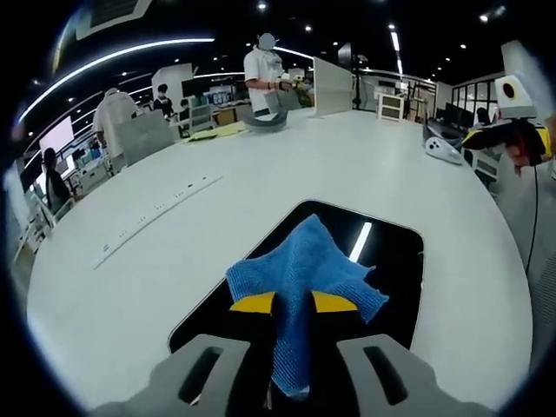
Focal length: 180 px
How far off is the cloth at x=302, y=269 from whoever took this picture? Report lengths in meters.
I'd estimate 0.127 m.

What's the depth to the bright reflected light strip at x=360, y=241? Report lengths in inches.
Roughly 6.9 in from the viewpoint.

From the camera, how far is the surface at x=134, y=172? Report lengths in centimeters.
Around 47.6 cm.

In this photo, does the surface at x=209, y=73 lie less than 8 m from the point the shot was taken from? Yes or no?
Yes

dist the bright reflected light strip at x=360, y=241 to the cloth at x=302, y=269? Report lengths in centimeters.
Looks like 7.9 cm.

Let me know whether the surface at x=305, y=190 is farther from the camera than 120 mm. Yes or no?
Yes

